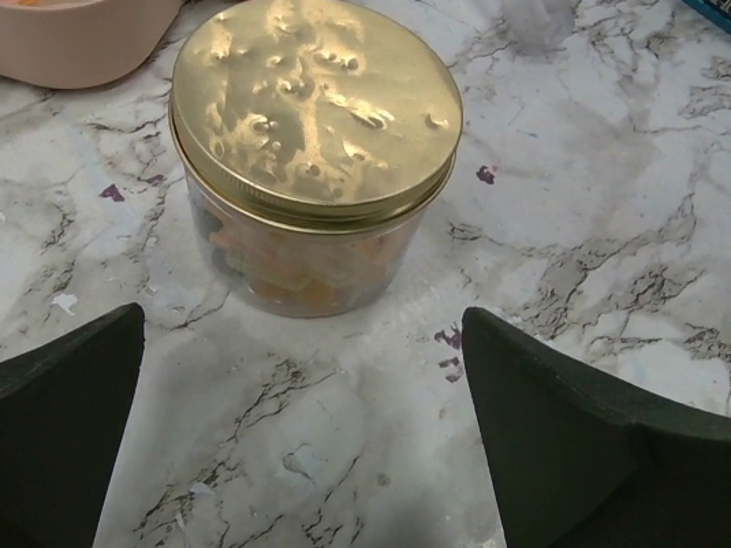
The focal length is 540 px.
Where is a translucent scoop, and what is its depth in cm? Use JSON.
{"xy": [537, 11], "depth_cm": 26.9}
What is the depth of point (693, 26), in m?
0.311
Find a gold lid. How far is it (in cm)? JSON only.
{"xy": [316, 114], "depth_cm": 14.6}
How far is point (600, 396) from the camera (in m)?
0.084
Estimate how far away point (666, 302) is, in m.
0.209
